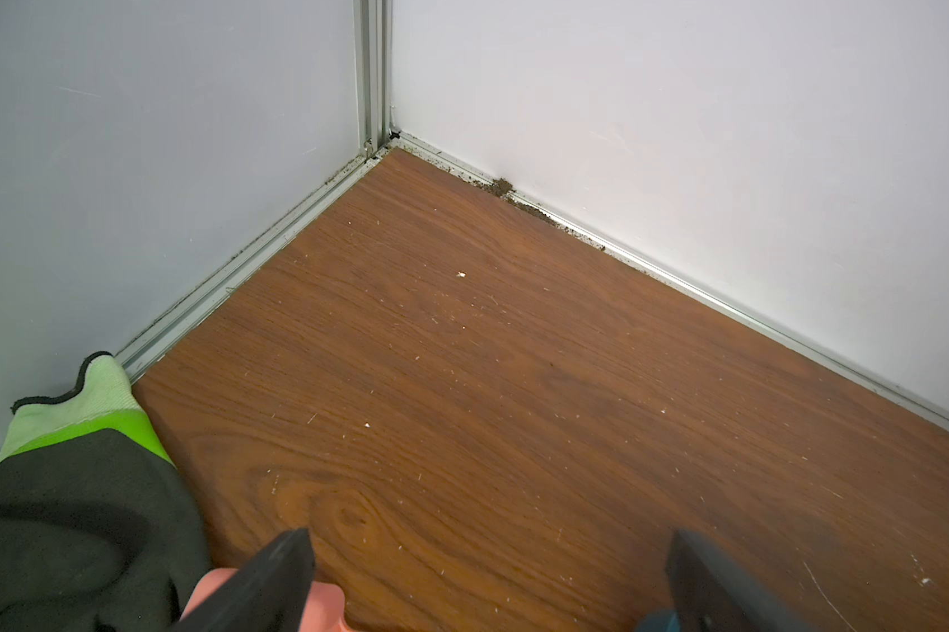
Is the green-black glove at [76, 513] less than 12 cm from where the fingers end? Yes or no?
no

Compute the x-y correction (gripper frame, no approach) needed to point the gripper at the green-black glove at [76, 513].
left: 24.5 cm and down: 11.2 cm

